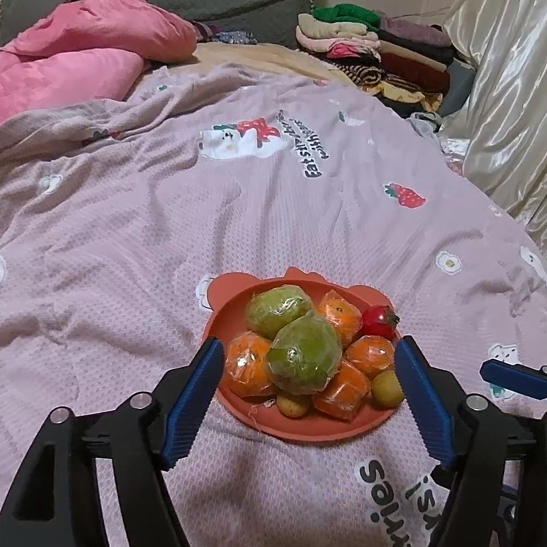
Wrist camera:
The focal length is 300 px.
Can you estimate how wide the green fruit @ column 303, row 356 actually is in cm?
Somewhere near 4 cm.
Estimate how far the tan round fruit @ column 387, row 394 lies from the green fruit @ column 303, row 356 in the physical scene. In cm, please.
They're about 7 cm apart.
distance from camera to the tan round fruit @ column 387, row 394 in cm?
I'd estimate 19 cm.
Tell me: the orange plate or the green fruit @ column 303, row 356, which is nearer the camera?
The green fruit is closer to the camera.
